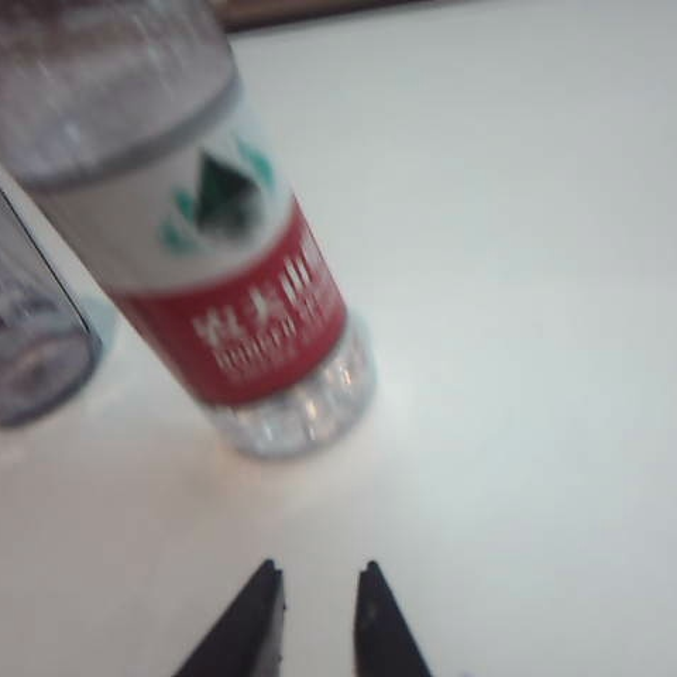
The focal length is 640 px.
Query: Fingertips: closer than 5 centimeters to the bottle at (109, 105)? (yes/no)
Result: no
